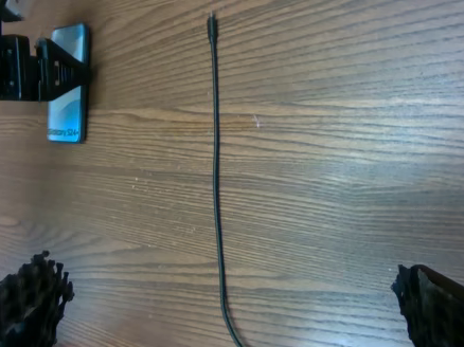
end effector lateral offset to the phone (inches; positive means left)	9.1
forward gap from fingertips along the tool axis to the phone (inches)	14.3
